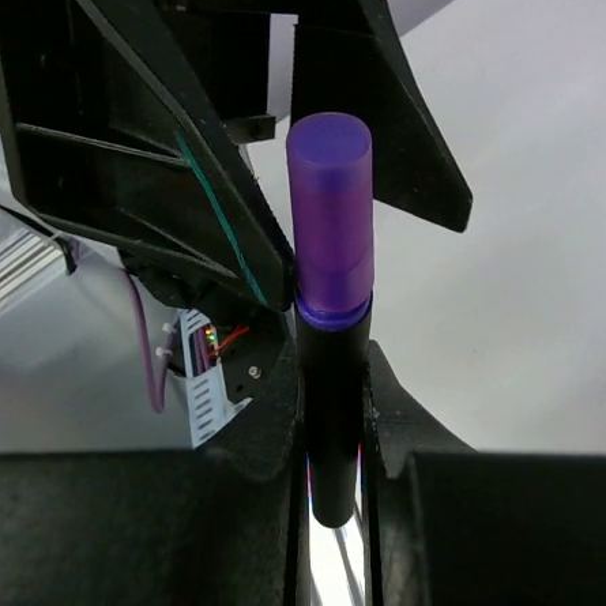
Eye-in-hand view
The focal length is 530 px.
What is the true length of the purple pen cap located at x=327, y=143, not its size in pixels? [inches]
Around 1.6 in

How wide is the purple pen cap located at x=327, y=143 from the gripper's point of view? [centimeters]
Around 1.4 cm

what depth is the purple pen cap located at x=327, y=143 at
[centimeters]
Around 8.9 cm

